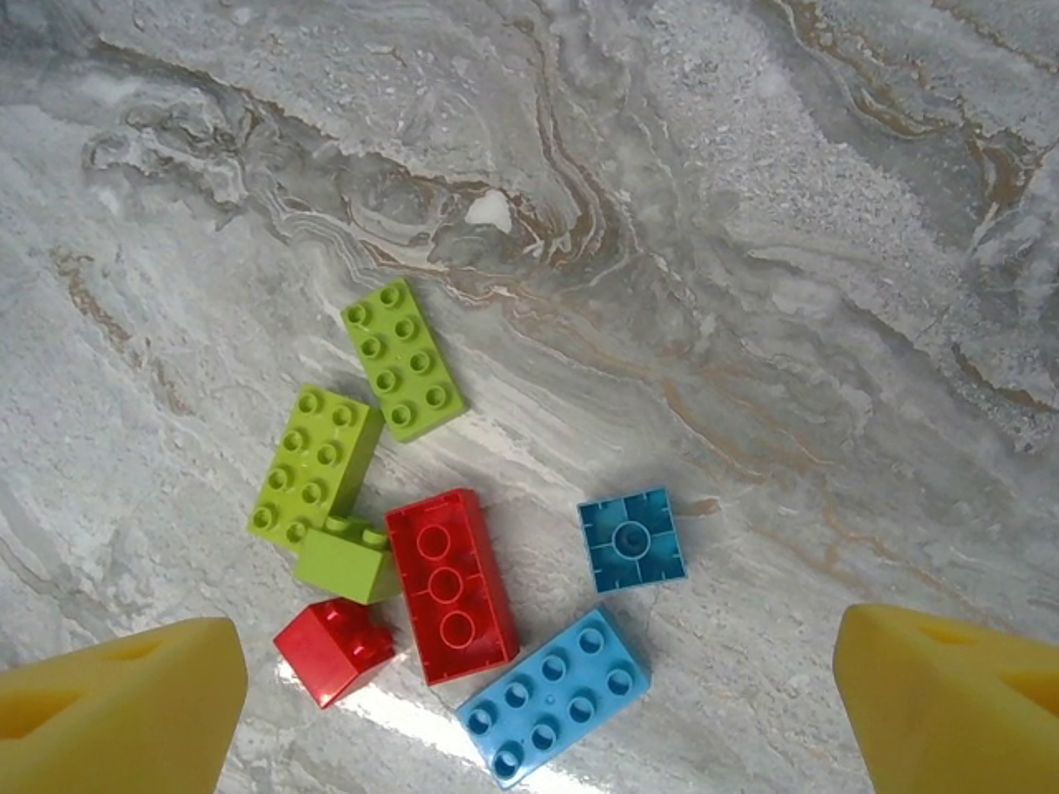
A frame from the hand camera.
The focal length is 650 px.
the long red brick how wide about 35 mm
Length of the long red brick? about 64 mm
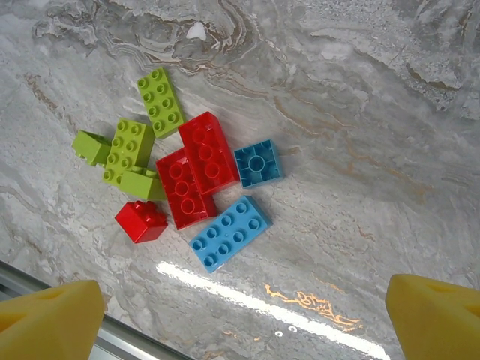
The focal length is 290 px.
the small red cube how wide about 42 mm
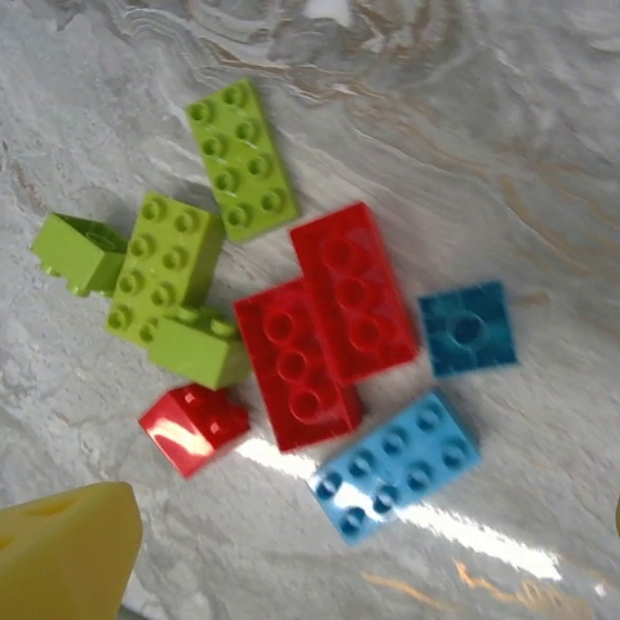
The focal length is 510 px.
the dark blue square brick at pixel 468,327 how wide about 30 mm
